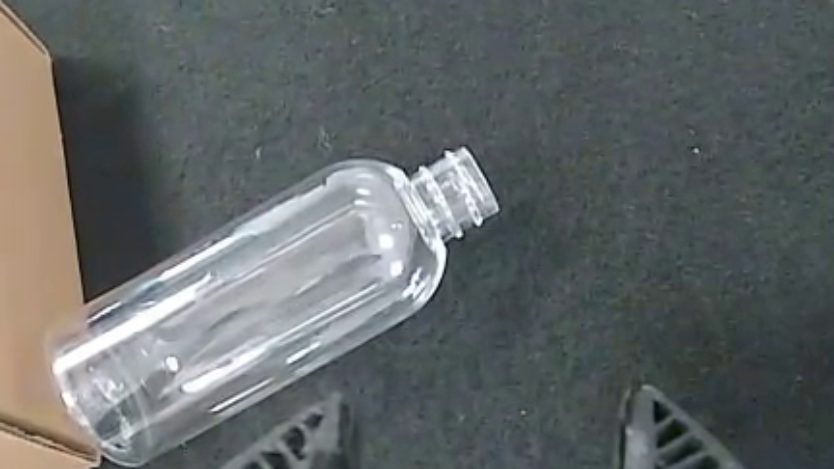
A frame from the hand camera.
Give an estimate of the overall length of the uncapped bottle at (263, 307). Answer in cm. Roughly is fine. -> 11 centimeters.
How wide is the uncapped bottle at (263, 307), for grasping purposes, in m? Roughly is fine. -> 0.04 meters.
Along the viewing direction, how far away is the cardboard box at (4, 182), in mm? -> 232 millimeters.
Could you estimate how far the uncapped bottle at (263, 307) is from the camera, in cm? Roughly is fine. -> 20 centimeters.
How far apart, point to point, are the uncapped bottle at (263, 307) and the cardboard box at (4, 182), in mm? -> 85 millimeters.
